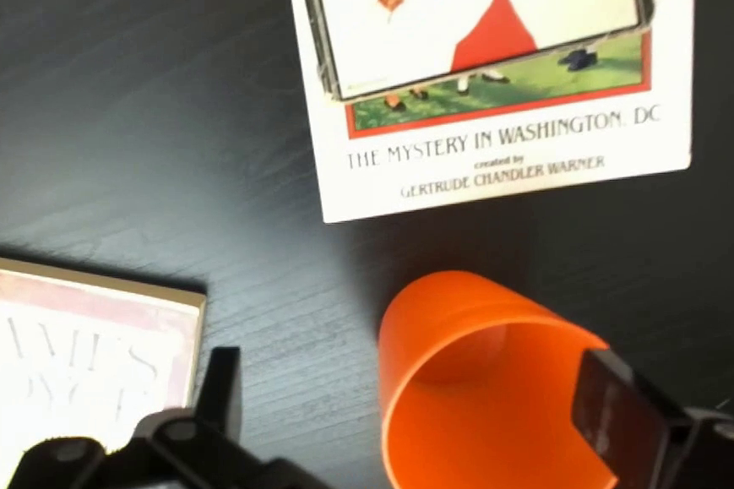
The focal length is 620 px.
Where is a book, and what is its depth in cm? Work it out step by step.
Position in the image: (568, 116)
Opposite edges: (308, 111), (690, 111)
Span in the image = 690 - 308 = 382 px
Physical span ≈ 14.4 cm
Depth = focal length × physical span / span in the image = 620 × 14.4 / 382 = 23.4 cm
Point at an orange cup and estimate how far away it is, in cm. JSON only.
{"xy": [486, 448], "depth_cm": 22.9}
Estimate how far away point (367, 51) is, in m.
0.216
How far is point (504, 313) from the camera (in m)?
0.183
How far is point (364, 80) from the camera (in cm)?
21.8
